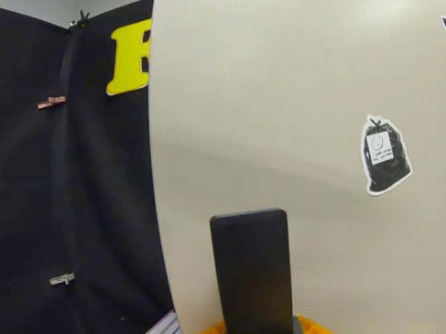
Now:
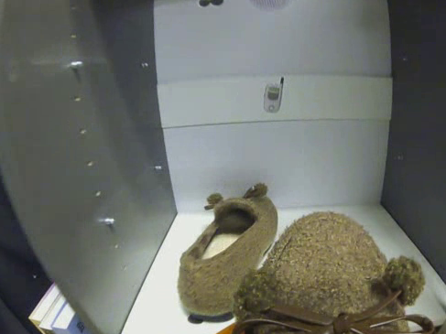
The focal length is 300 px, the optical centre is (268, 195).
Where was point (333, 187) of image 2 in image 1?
hidden
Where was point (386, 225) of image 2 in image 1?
hidden
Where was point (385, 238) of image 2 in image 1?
hidden
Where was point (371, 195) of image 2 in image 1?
hidden
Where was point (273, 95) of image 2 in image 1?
hidden
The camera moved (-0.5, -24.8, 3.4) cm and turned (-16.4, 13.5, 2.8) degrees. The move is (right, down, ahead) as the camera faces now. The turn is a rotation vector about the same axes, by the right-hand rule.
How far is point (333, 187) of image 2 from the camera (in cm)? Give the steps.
In image 1: hidden, so can't triangulate
Depth by eye: about 48.1 cm
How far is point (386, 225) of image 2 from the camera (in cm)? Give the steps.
In image 1: hidden, so can't triangulate
Depth by eye: about 42.7 cm
